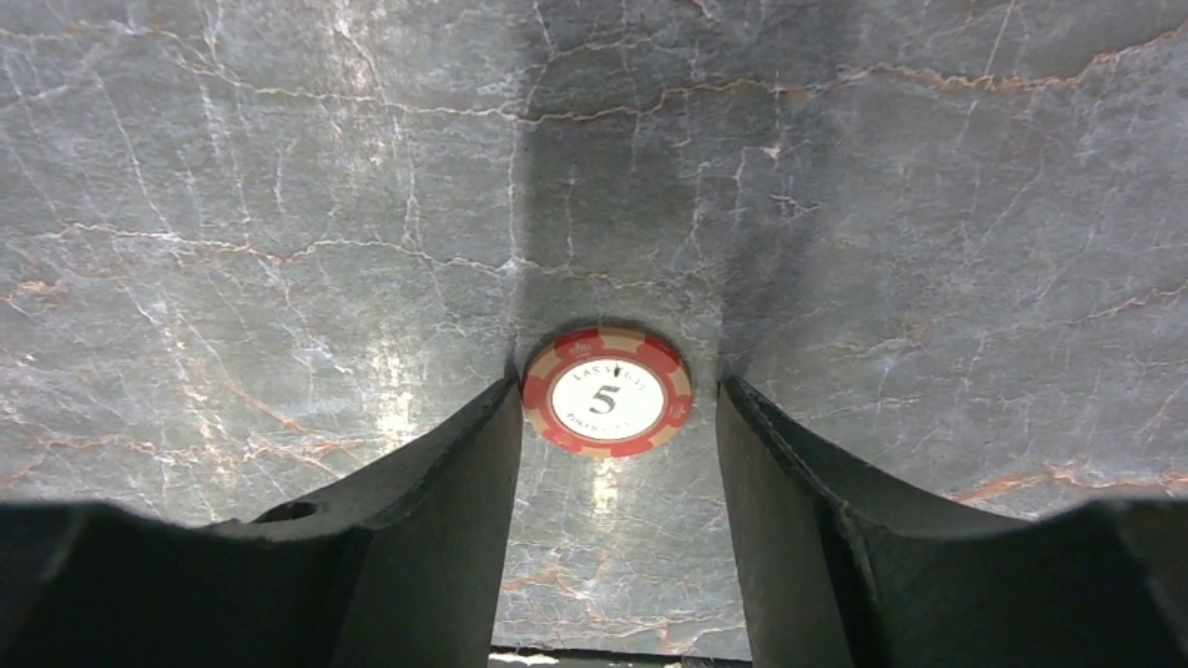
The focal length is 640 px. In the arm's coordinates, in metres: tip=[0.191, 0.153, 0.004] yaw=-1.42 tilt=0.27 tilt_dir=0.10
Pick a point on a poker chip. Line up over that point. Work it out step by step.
Poker chip: at (606, 386)
Spot straight below the gripper: (616, 387)
Error right in the picture ≈ -0.002 m
Error up in the picture ≈ 0.003 m
Picture right, in the arm's axes = (cos(yaw), sin(yaw)) = (cos(-1.42), sin(-1.42)) = (0.150, -0.989)
Picture up, in the arm's axes = (-sin(yaw), cos(yaw)) = (0.989, 0.150)
Move = error right · picture right + error up · picture up = -0.002 · (0.150, -0.989) + 0.003 · (0.989, 0.150) = (0.003, 0.002) m
Goal = tip + move = (0.191, 0.153) + (0.003, 0.002) = (0.194, 0.155) m
Distance to move = √(0.003² + 0.002²) = 0.004 m
Lined up already (within 0.02 m)? 0.004 < 0.02, so yes
